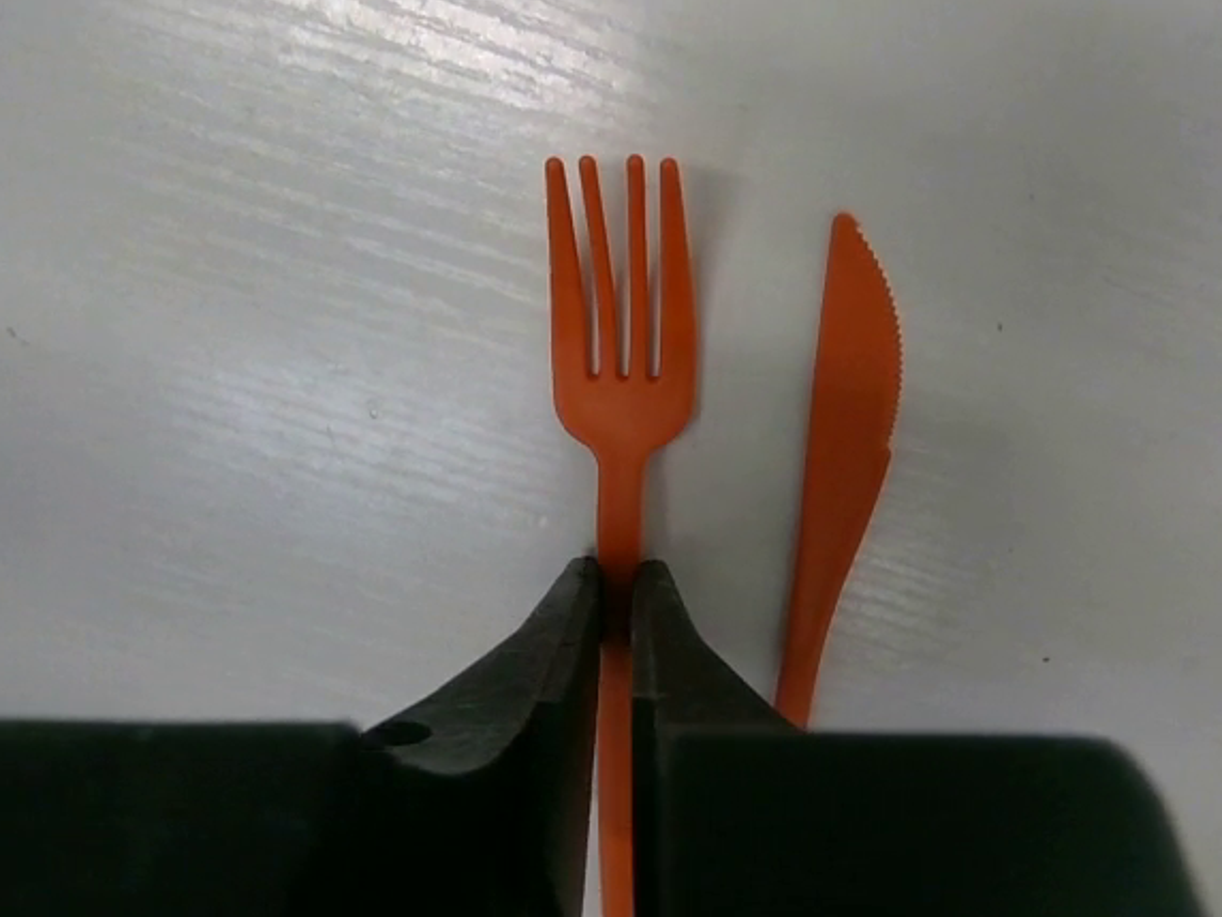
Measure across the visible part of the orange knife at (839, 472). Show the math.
Actual size ≈ 1.3 cm
Endpoints: (804, 468), (883, 477)
Size in pixels = √((883 − 804)² + (477 − 468)²) = 80 px
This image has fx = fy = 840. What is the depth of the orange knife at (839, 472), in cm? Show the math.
Depth = focal length × actual size / size in pixels = 840 × 1.3 / 80 = 13.7 cm
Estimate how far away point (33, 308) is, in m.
0.137
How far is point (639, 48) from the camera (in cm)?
11.6
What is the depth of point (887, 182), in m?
0.121
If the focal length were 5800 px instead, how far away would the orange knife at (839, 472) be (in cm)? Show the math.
Depth = focal length × actual size / size in pixels = 5800 × 1.3 / 80 = 94.2 cm
